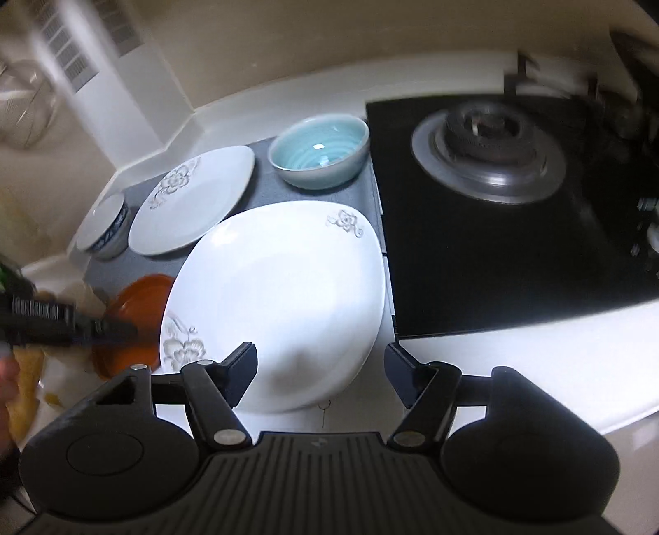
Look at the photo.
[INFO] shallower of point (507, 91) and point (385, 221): point (385, 221)
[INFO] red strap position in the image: no red strap in view
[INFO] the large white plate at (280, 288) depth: 10.3 inches
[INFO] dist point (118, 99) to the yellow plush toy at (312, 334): yellow plush toy not found
